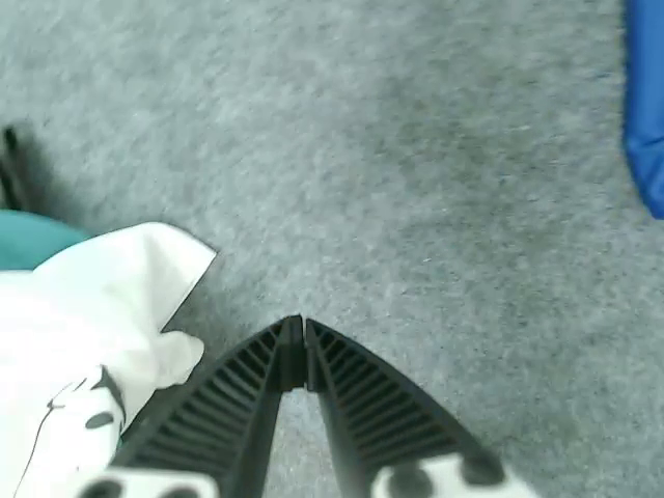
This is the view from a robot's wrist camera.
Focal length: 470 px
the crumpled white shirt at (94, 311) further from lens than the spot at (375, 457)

Yes.

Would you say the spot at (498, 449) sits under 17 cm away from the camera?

No.

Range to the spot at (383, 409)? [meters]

Estimated at 0.093 m.

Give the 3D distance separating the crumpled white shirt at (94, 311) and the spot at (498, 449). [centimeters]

Just about 22.2 cm.

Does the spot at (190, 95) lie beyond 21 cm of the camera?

Yes.

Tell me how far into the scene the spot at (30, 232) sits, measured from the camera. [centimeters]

Its depth is about 24.7 cm.

